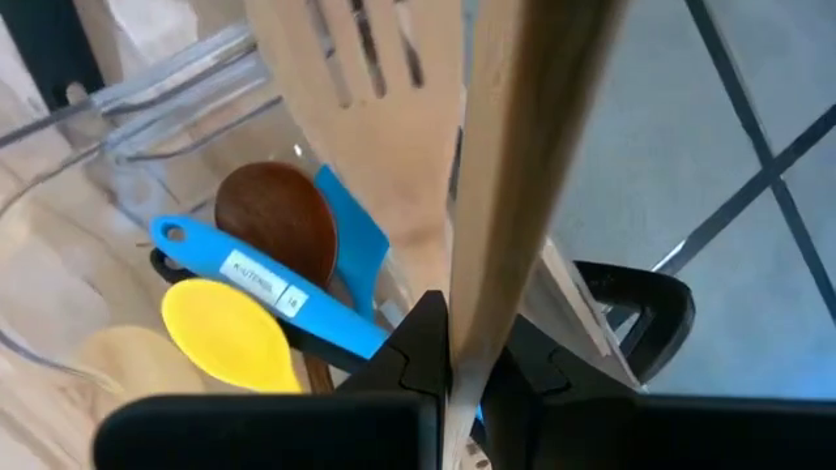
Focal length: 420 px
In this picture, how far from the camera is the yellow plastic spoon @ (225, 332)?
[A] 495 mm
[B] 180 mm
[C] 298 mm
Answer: [B]
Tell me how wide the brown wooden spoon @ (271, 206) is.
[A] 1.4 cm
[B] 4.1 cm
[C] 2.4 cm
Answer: [B]
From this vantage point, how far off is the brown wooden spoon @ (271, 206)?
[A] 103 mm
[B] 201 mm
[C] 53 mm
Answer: [B]
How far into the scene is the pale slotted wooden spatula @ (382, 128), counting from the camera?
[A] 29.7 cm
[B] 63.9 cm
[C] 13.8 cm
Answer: [C]
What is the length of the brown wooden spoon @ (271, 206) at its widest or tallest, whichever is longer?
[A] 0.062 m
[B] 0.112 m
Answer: [A]
